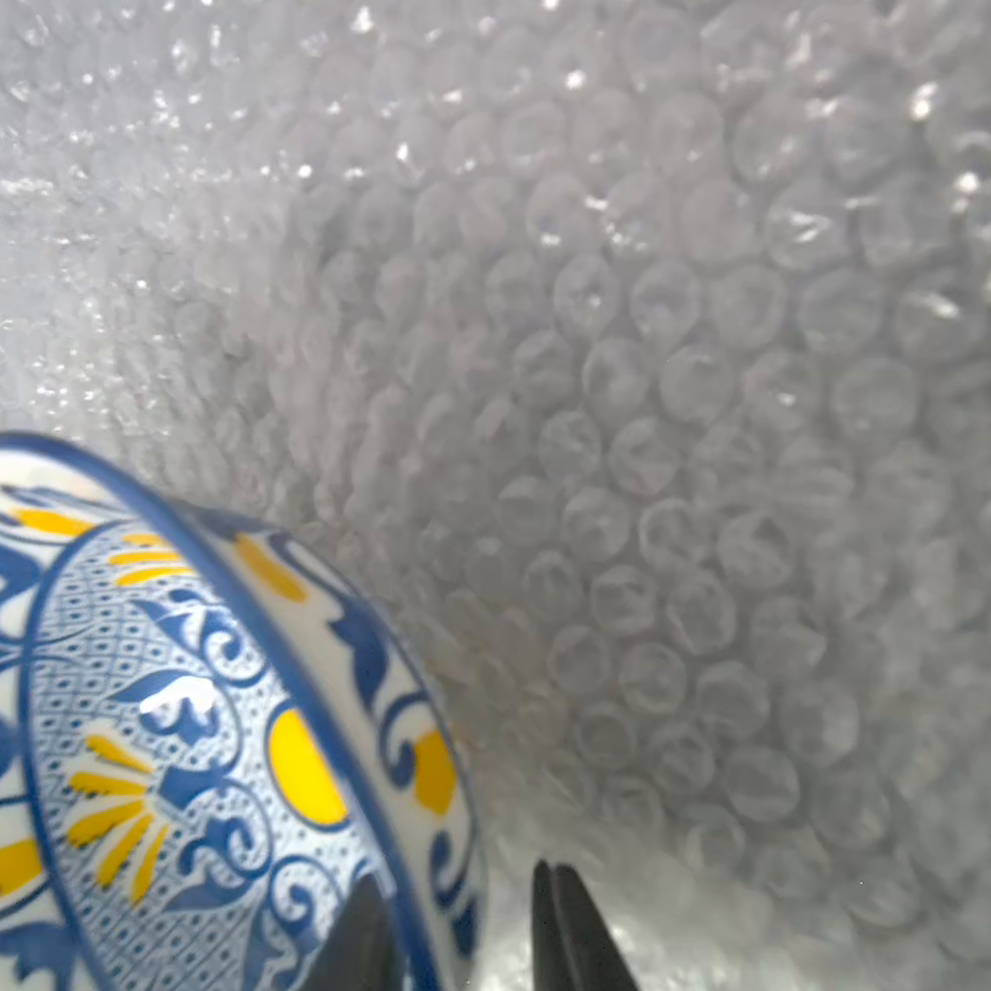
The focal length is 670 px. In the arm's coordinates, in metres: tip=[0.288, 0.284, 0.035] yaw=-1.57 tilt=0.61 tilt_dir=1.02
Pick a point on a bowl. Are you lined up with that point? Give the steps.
Bowl: at (163, 744)
Where the gripper would land if it went straight down: (542, 815)
Error right in the image ≈ -0.074 m
Error up in the image ≈ 0.002 m
Image right, in the arm's axes = (cos(yaw), sin(yaw)) = (cos(-1.57), sin(-1.57)) = (0.001, -1.000)
Image up, in the arm's axes = (-sin(yaw), cos(yaw)) = (1.000, 0.001)
Move = error right × image right + error up × image up = -0.074 × (0.001, -1.000) + 0.002 × (1.000, 0.001) = (0.002, 0.074) m
Target = tip + move = (0.288, 0.284) + (0.002, 0.074) = (0.290, 0.358) m
Distance to move = √(0.002² + 0.074²) = 0.074 m
Lined up (within 0.02 m)? 0.074 ≥ 0.02, so no
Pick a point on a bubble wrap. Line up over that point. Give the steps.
Bubble wrap: at (807, 317)
Where the gripper would land if it went straight down: (542, 815)
Error right in the image ≈ 0.035 m
Error up in the image ≈ 0.076 m
Image right, in the arm's axes = (cos(yaw), sin(yaw)) = (cos(-1.57), sin(-1.57)) = (0.001, -1.000)
Image up, in the arm's axes = (-sin(yaw), cos(yaw)) = (1.000, 0.001)
Move = error right × image right + error up × image up = 0.035 × (0.001, -1.000) + 0.076 × (1.000, 0.001) = (0.076, -0.035) m
Target = tip + move = (0.288, 0.284) + (0.076, -0.035) = (0.364, 0.249) m
Distance to move = √(0.076² + (-0.035)²) = 0.084 m
Lined up already (within 0.02 m)? 0.084 ≥ 0.02, so no
